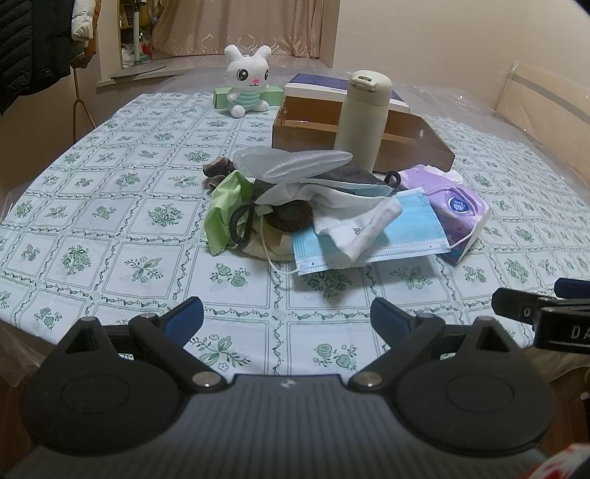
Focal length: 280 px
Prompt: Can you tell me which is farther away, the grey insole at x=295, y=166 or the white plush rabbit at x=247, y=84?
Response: white plush rabbit

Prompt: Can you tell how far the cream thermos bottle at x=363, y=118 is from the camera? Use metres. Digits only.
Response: 0.334

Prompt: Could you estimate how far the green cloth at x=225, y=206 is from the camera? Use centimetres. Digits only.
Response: 27.2

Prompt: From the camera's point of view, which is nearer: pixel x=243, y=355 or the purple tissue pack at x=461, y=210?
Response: pixel x=243, y=355

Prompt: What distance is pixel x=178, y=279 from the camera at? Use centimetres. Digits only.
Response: 26.7

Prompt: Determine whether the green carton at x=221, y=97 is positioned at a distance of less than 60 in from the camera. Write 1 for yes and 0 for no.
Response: 1

